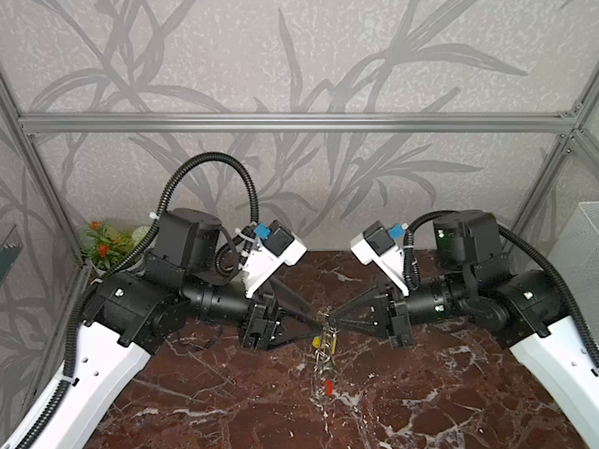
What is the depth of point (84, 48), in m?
0.863
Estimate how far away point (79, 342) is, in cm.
44.2
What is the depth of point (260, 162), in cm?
105.8
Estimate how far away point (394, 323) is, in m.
0.538
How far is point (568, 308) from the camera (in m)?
0.463
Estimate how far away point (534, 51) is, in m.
0.874
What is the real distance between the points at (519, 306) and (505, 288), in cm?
2.7
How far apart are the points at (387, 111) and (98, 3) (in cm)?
59.7
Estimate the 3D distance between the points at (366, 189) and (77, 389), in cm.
88.9
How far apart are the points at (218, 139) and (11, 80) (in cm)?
42.2
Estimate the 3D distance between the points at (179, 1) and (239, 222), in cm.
52.8
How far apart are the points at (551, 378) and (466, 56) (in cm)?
70.0
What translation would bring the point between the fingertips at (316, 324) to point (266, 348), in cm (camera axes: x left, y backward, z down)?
6.5, 4.7, 2.6
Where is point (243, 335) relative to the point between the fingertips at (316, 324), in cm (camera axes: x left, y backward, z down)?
9.1, 6.1, 0.8
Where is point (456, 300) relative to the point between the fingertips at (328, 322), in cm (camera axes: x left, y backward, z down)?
-14.9, 5.5, -2.9
